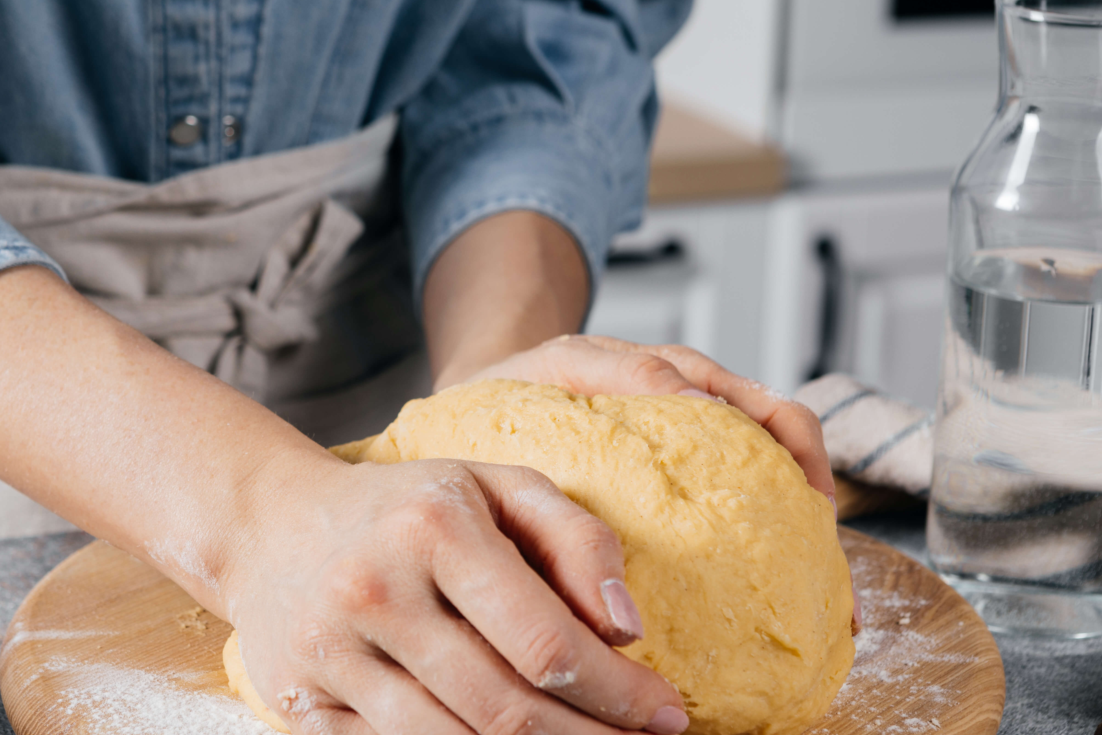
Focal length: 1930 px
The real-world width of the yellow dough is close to 7 inches.
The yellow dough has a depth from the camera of 25 inches.
